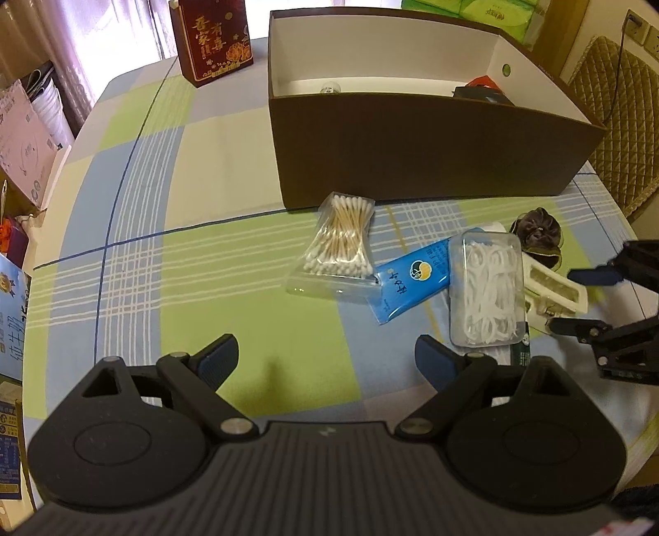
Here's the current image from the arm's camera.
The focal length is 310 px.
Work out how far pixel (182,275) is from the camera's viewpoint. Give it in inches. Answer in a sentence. The z-distance from the camera to pixel (182,275) is 9.7 inches.
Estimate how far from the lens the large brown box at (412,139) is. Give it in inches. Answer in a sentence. Looking through the camera, the large brown box at (412,139) is about 8.4 inches away.
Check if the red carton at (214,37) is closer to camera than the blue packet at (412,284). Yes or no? no
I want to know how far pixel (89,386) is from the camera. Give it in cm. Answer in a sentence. The depth of pixel (89,386) is 6.5 centimetres.
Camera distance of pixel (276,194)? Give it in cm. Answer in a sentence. The camera is separated from pixel (276,194) by 28.9 centimetres.
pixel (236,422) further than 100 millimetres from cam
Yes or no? no
